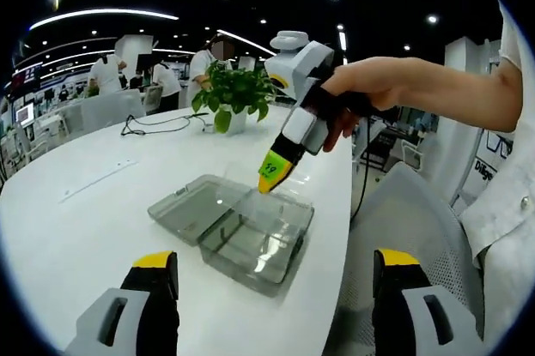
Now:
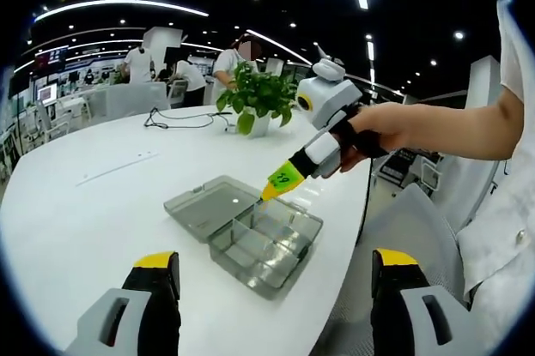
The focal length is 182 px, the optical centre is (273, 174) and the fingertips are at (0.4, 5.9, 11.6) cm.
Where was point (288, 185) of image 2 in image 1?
[277, 174]
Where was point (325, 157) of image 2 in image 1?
[304, 132]
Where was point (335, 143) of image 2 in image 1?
[312, 116]
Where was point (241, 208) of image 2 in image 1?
[228, 206]
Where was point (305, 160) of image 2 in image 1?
[286, 143]
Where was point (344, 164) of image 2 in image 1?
[326, 142]
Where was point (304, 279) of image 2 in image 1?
[303, 270]
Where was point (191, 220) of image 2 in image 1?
[178, 223]
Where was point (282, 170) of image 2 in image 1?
[268, 160]
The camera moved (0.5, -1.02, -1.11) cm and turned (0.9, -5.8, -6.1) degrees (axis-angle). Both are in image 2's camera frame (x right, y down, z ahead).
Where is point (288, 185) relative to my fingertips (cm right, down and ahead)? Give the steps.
In image 1: (277, 174)
Lens distortion: small
With the camera's turn undone = (277, 174) rotated by (-0.9, 5.8, 6.1) degrees = (295, 178)
Disparity in x = 295 - 288 = 7 px, too small to triangulate
Estimated depth: about 18.9 cm
Right of the camera = (x - centre x) * depth / focal length = (288 - 273) * 18.9 / 182 = 1.6 cm
Down from the camera = (y - centre y) * depth / focal length = (185 - 174) * 18.9 / 182 = 1.1 cm
From the fingertips = (right, down, depth) - fingertips = (1.6, 1.1, 18.9) - (0.4, 5.9, 11.6) = (1.2, -4.8, 7.3) cm
Between the fingers? no
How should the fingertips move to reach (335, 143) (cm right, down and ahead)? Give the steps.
In image 1: (312, 116)
Lens distortion: too large to triangulate
Estimated depth: about 17.8 cm
Right of the camera: about 6.4 cm
Down from the camera: about -3.1 cm
From the fingertips = (right, down, depth) - fingertips = (6.4, -3.1, 17.8) - (0.4, 5.9, 11.6) = (6.0, -9.0, 6.2) cm
Between the fingers? no
